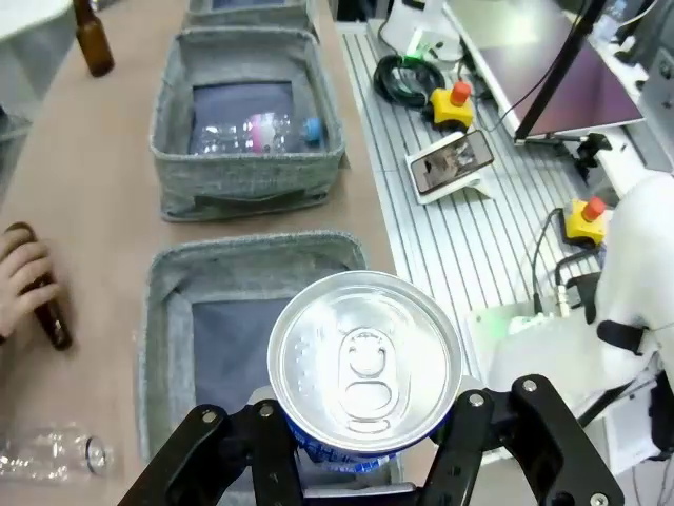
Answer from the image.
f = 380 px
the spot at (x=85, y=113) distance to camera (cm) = 52.2
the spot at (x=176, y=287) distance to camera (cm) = 40.3
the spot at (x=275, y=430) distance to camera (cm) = 9.7
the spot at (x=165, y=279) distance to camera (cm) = 38.2
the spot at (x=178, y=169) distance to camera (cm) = 36.6
